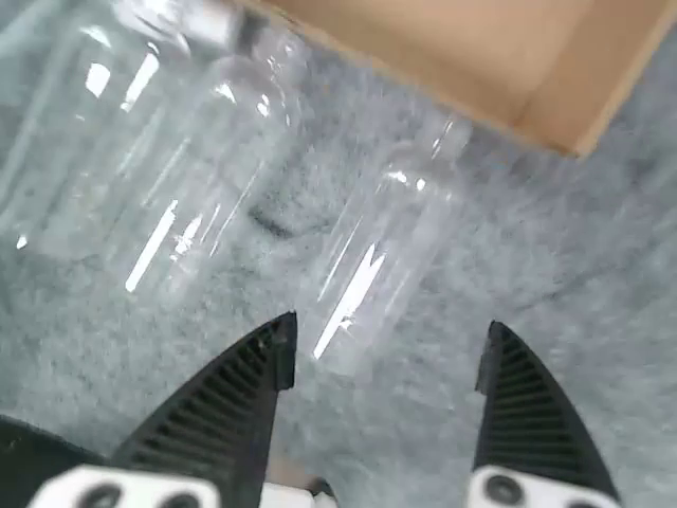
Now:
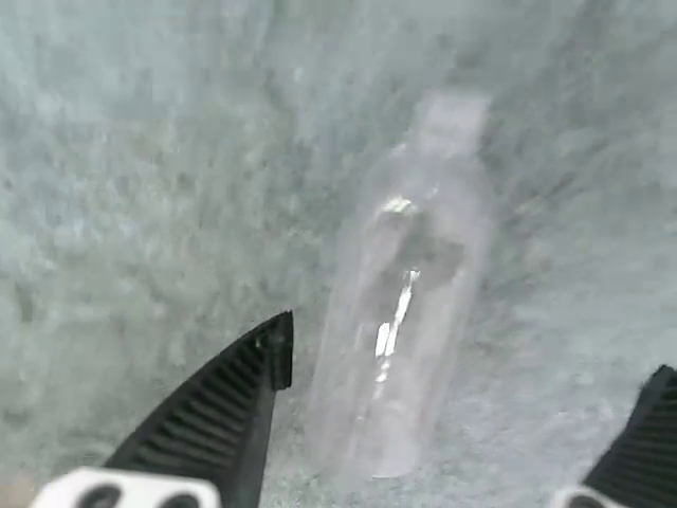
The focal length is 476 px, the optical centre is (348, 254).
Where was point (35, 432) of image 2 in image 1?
[326, 450]
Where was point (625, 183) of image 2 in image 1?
out of view
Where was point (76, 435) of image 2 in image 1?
[350, 461]
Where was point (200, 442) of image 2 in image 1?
on the gripper
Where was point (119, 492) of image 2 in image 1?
on the gripper
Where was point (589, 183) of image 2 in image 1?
out of view
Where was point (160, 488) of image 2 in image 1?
on the gripper
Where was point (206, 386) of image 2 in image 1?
on the gripper
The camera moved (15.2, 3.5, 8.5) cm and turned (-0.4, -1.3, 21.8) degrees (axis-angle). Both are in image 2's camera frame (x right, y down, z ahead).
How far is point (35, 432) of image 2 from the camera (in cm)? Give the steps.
In image 1: (326, 450)
Lens distortion: small
With the camera's turn undone = (326, 450) rotated by (0.4, 1.3, -21.8) degrees = (410, 439)
Parallax in x = 410 - 35 = 375 px
Pixels from centre = 410 - 348 = 62 px
Depth = (focal length * move right - pixels from centre * move ahead) / parallax = (476 * 15.2 - 62 * 8.5) / 375 = (7235.2 - 527) / 375 = 6708.2 / 375 = 17.9 cm
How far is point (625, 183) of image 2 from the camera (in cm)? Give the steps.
In image 1: out of view, so can't triangulate
Depth by eye ~ 16.4 cm
